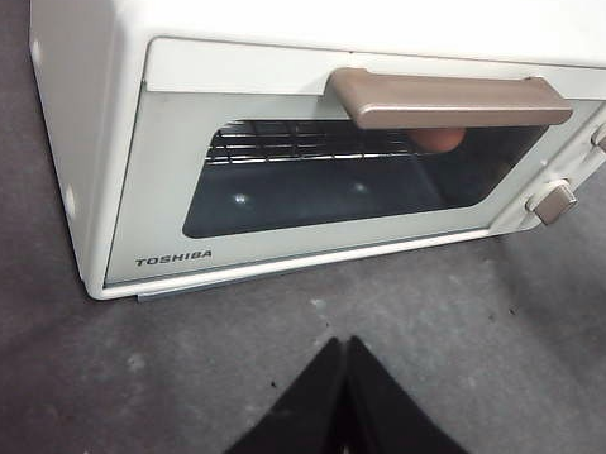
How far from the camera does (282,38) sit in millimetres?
214

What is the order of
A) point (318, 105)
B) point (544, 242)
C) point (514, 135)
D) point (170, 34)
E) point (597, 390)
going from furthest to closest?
point (544, 242) → point (597, 390) → point (514, 135) → point (318, 105) → point (170, 34)

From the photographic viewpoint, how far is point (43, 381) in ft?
1.019

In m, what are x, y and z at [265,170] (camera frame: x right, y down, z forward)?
(-0.028, -0.042, 0.427)

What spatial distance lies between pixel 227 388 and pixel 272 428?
10.43 inches

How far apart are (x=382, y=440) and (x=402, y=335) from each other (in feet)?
1.107

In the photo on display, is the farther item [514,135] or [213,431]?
[514,135]

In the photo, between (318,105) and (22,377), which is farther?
(22,377)

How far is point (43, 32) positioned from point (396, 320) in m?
0.292

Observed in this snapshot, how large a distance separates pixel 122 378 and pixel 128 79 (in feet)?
0.599

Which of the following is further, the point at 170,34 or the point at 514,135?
the point at 514,135

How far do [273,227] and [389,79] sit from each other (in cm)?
12.3

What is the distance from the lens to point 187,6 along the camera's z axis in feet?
0.651

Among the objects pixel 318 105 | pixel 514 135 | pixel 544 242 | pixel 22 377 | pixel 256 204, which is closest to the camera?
pixel 318 105

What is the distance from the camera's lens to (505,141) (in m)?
0.375

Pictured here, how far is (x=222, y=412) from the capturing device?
1.084 feet

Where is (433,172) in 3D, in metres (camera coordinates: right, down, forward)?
(0.107, -0.045, 0.467)

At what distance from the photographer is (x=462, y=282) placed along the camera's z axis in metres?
0.461

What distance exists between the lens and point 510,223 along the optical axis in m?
0.461

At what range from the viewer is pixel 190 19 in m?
0.197

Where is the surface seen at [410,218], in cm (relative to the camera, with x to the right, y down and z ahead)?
(7.4, -0.6, 39.1)

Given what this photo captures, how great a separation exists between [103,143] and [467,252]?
0.339m

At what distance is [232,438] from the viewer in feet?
1.063
